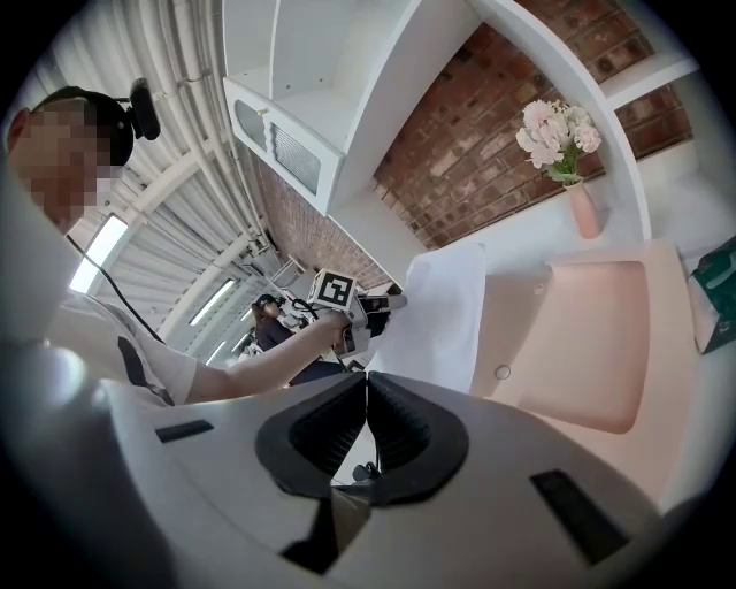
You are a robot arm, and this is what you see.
i need the depth for pixel (x=498, y=333)
0.305 metres
Camera distance of pixel (x=435, y=402)?
0.069 metres
In terms of distance to the camera, which is greater: pixel (x=383, y=161) or pixel (x=335, y=230)?
Pixel (x=335, y=230)
